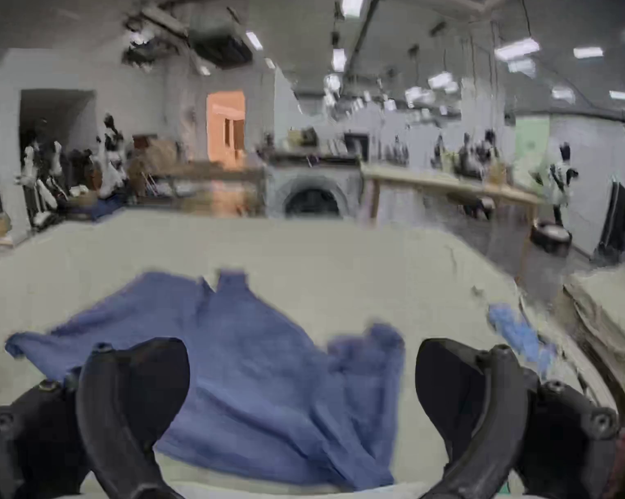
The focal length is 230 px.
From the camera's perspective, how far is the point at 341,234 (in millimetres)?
853

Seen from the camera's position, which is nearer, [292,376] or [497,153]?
[292,376]

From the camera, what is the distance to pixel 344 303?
49.8 centimetres

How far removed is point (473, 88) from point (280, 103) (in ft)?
17.689

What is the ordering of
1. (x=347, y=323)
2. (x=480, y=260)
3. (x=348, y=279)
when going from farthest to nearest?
(x=480, y=260) > (x=348, y=279) > (x=347, y=323)

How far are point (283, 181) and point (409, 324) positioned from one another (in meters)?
1.138

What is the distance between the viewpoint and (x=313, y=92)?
6785mm

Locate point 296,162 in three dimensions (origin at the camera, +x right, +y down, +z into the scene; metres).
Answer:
(-0.089, -0.509, 1.301)

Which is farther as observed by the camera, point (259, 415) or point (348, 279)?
point (348, 279)

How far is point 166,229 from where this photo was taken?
820mm

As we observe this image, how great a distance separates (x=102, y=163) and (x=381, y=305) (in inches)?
170.58

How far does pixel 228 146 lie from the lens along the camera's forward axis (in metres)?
5.803

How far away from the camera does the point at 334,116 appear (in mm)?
7164

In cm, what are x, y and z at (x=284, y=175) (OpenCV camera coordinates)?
(-16.5, -44.2, 133.6)

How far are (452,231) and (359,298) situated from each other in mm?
2889

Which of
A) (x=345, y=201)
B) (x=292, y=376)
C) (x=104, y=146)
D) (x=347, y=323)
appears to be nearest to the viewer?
(x=292, y=376)

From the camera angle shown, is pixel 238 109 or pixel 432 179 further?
pixel 238 109

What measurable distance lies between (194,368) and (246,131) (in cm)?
639.3

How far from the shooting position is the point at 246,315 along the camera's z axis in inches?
15.64

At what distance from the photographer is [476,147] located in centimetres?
315.3

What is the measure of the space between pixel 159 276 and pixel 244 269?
0.222 meters

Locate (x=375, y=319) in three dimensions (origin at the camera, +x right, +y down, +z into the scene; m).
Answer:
(0.127, 0.143, 0.451)

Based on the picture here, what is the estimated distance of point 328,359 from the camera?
0.344 metres
